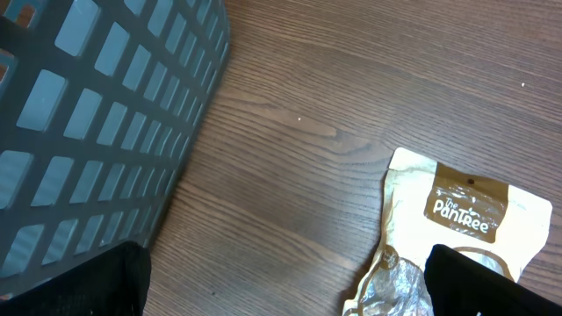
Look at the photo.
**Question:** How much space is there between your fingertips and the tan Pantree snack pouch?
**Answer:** 0.245m.

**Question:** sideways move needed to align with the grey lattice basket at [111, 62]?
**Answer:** Something like 0.089m left.

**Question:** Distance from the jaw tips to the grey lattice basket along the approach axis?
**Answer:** The grey lattice basket: 0.086m.

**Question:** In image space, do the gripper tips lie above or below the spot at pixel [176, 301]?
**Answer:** The gripper tips appear above the spot at pixel [176, 301] in the shot.

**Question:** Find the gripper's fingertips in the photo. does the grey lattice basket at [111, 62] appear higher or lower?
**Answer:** In the photo, the grey lattice basket at [111, 62] appears higher than the gripper's fingertips.

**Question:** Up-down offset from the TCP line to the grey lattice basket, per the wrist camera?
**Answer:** Should be 0.052m up.

